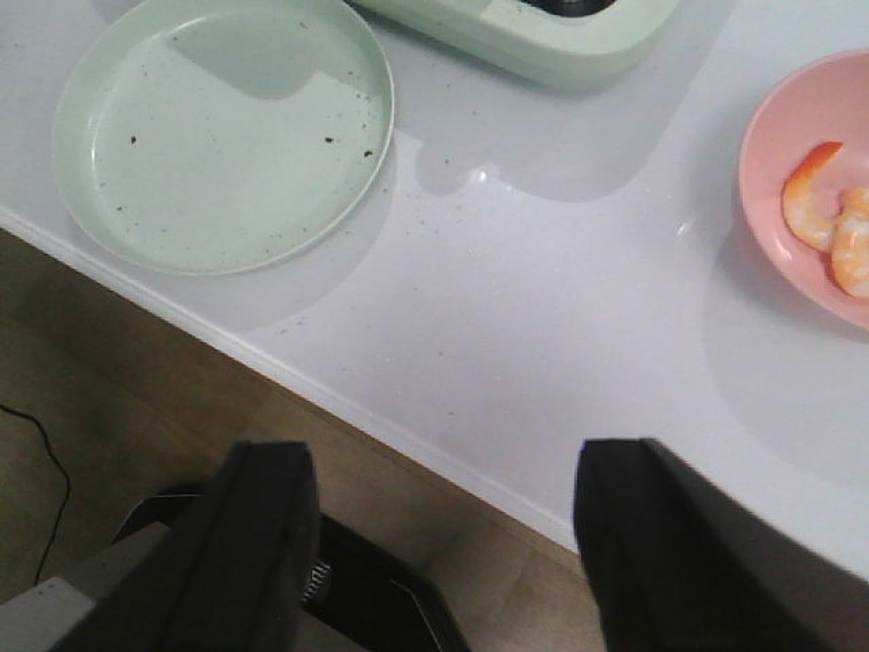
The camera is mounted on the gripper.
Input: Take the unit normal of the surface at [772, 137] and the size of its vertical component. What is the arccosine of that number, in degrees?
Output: 66
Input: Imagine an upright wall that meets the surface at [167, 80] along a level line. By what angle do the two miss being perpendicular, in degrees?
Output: 1
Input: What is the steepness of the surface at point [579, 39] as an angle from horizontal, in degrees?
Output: 6
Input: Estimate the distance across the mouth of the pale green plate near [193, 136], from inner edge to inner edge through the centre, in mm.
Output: 183
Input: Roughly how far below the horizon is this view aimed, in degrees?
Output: 73
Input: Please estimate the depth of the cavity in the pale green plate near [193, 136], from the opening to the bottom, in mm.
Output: 15
